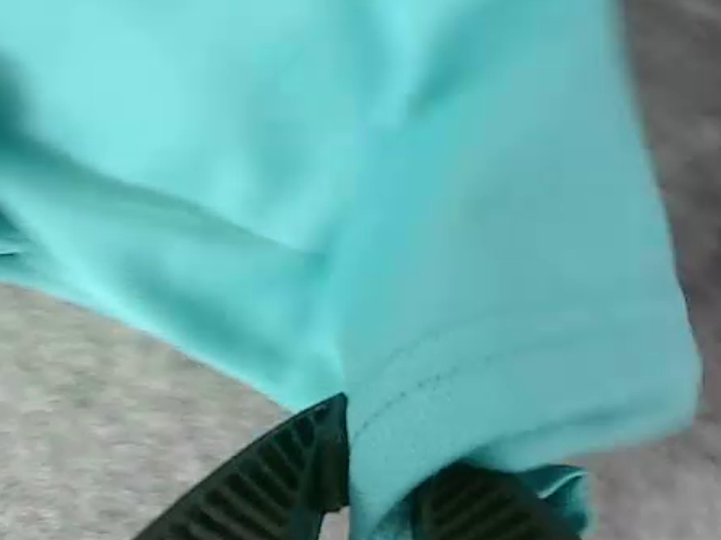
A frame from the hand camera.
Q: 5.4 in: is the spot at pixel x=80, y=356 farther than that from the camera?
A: Yes
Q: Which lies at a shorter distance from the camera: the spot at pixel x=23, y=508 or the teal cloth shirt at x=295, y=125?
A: The teal cloth shirt at x=295, y=125
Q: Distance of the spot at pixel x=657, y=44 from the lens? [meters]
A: 0.163 m
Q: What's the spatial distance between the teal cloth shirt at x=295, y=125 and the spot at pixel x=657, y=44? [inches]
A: 3.3 in
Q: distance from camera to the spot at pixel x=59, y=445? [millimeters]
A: 233 mm
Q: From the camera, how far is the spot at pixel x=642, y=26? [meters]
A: 0.162 m
